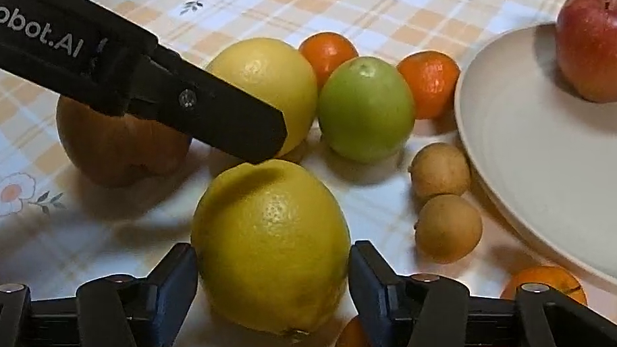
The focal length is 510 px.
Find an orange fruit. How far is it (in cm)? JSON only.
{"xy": [429, 73], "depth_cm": 24.0}
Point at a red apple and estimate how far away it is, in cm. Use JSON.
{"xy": [605, 36], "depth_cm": 21.0}
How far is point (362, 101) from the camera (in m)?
0.215
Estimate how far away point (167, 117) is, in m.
0.126
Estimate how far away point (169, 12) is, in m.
0.370
